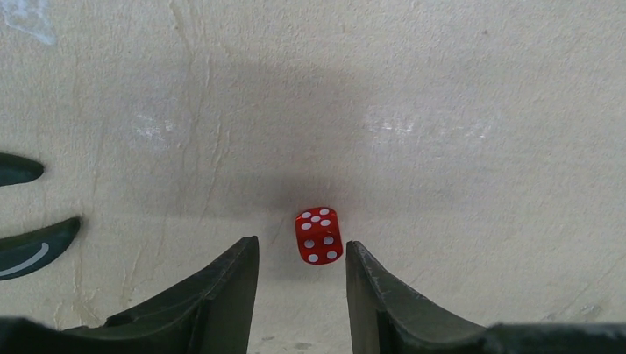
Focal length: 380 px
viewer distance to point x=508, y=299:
19.2 centimetres.
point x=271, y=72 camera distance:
13.3 centimetres.
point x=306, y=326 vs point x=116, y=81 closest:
Point x=116, y=81.
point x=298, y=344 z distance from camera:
20.7 centimetres.
